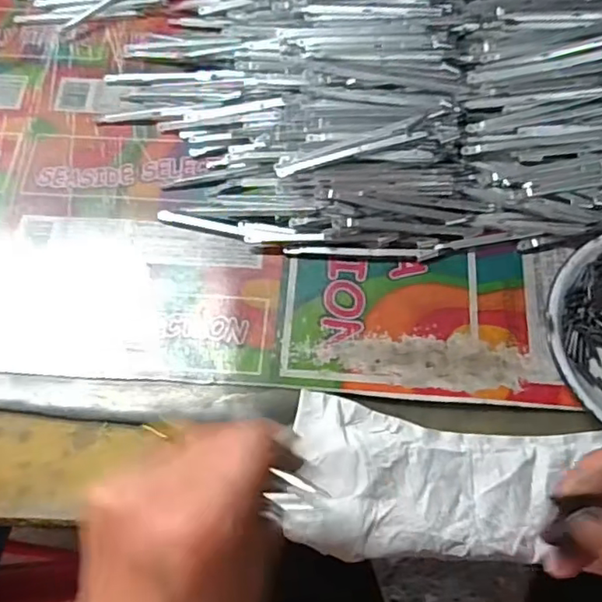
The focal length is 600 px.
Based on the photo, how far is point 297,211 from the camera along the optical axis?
361 millimetres

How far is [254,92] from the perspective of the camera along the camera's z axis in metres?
0.395

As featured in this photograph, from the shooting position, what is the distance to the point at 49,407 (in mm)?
314

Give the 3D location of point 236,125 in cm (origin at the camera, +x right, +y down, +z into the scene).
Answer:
(-4.2, -11.1, 39.6)

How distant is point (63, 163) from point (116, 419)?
184 millimetres

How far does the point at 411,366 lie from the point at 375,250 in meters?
0.075

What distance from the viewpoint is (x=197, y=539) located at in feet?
0.649

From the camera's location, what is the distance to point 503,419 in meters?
0.312

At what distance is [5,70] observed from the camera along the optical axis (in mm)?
435

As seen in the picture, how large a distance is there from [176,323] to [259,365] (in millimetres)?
56

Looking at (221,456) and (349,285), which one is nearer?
(221,456)

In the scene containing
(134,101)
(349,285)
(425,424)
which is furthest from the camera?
(134,101)

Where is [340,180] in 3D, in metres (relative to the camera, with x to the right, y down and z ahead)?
(0.023, -0.069, 0.358)

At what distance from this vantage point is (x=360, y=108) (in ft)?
1.217

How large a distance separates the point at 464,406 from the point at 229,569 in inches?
6.41

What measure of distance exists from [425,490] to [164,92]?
1.010 feet

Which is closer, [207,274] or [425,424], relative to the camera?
[425,424]

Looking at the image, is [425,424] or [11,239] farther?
[11,239]

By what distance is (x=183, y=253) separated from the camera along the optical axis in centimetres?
36.4

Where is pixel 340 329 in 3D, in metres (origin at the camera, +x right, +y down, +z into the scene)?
(0.022, 0.018, 0.339)

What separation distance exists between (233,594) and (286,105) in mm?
288

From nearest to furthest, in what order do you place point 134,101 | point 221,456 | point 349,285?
point 221,456, point 349,285, point 134,101

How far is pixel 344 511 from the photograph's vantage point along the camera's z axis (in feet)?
0.927
